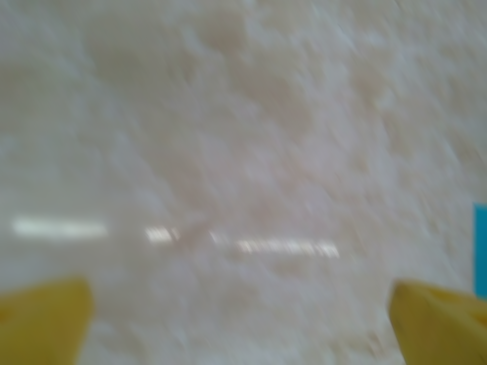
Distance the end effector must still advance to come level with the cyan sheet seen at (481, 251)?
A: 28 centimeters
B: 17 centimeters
B
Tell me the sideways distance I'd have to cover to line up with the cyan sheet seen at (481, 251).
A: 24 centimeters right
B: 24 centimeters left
A
